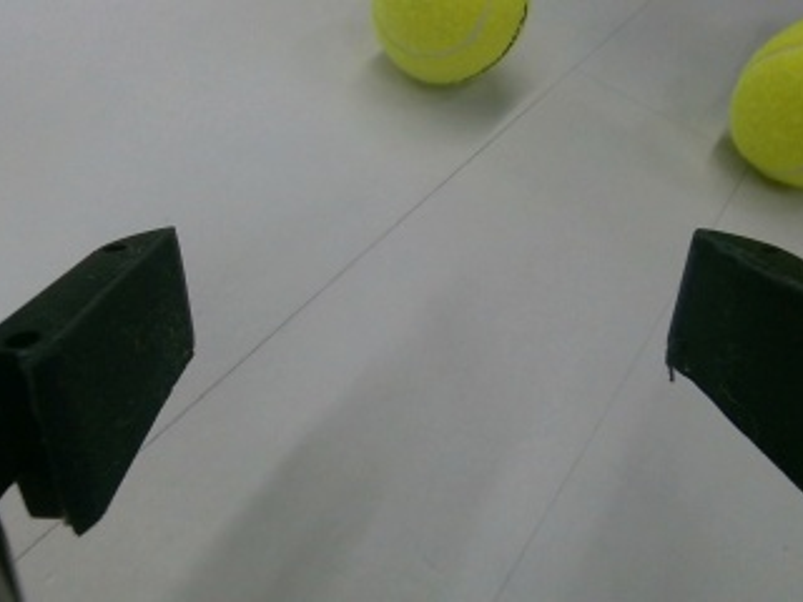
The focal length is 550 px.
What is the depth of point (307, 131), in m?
0.219
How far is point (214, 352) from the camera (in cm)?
15.8
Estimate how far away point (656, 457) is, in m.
0.156
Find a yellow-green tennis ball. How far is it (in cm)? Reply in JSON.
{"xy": [445, 38], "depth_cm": 20.7}
